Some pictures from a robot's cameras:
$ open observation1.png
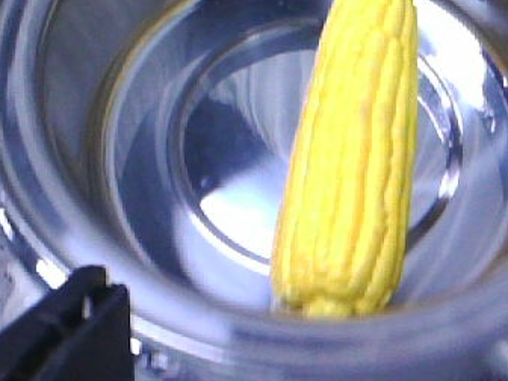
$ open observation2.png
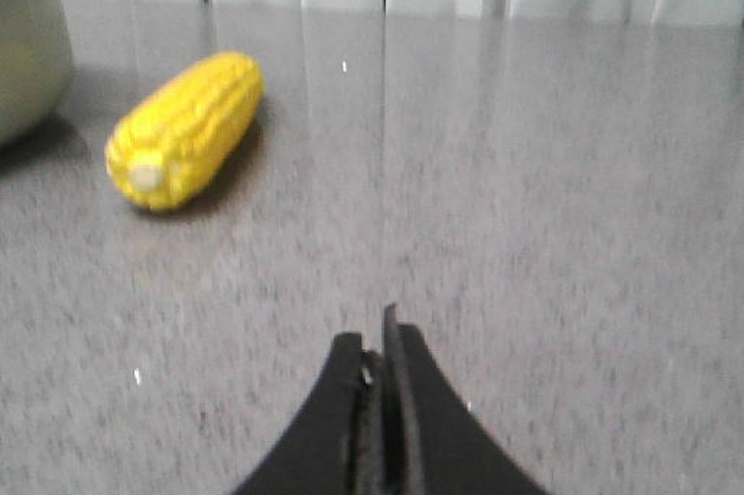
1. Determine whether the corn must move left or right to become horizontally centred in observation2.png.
Right.
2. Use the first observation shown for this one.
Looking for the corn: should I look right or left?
Right.
